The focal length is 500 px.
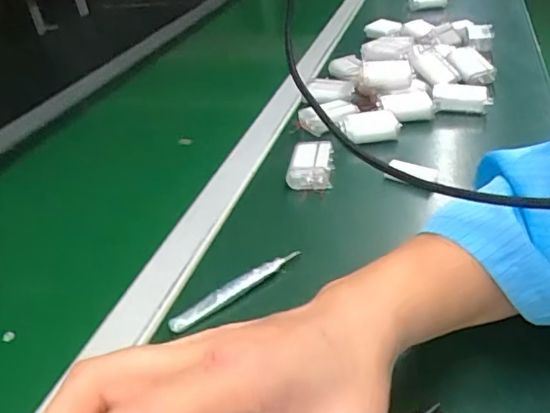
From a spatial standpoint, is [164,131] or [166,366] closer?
[166,366]

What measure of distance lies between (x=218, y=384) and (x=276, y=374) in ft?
0.068

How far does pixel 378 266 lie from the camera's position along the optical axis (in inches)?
10.25

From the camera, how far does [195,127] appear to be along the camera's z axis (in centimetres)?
125.4

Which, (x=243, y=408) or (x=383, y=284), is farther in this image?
(x=383, y=284)

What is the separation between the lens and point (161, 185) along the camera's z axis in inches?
57.27

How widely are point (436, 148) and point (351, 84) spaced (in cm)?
13.7

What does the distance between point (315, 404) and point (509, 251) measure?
0.143 meters

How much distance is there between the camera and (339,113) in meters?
0.558

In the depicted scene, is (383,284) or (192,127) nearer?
(383,284)

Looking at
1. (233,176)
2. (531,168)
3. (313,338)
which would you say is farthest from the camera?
(233,176)

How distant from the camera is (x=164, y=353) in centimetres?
17.2

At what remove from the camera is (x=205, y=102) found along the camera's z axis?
1138 mm

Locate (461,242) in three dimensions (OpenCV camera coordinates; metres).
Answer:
(0.098, 0.019, 0.261)

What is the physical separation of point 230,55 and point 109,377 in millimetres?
802

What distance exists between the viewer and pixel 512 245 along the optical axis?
0.254 m

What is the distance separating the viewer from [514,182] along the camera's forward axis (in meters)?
0.281

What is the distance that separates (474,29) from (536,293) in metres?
0.623

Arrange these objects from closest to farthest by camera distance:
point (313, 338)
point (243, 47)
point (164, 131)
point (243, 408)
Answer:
point (243, 408)
point (313, 338)
point (243, 47)
point (164, 131)

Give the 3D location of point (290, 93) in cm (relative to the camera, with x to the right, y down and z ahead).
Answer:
(2.1, -15.2, 66.5)

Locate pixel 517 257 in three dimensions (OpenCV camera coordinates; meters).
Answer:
(0.124, 0.026, 0.254)

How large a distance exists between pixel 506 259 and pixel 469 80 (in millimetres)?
437

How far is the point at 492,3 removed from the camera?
100.5 cm
